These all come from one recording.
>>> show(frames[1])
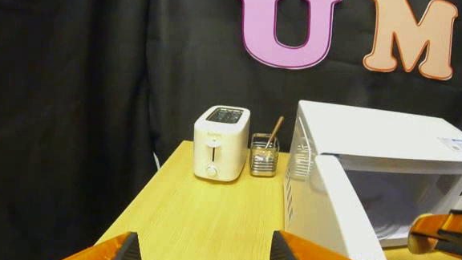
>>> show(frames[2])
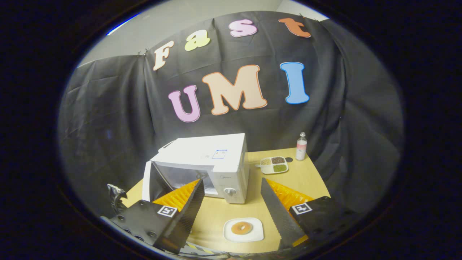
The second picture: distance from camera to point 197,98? The range from the camera to point 197,98 is 73.3 cm.
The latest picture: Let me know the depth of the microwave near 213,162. From the lens, the microwave near 213,162 is about 36.4 cm away.
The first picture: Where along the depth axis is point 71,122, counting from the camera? Point 71,122 lies at roughly 53.1 cm from the camera.
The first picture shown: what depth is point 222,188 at From where the picture was taken, point 222,188 is about 60.2 cm away.
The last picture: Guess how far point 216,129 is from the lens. Point 216,129 appears at a camera distance of 79.6 cm.
